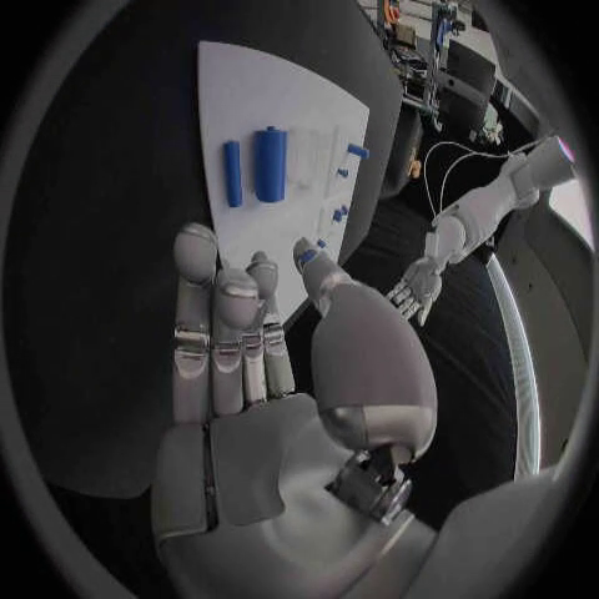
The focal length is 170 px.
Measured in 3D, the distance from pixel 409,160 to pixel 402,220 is 100 cm.
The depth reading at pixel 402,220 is 196 cm.
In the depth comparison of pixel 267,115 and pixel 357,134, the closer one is pixel 267,115.
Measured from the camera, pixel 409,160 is 108 cm away.
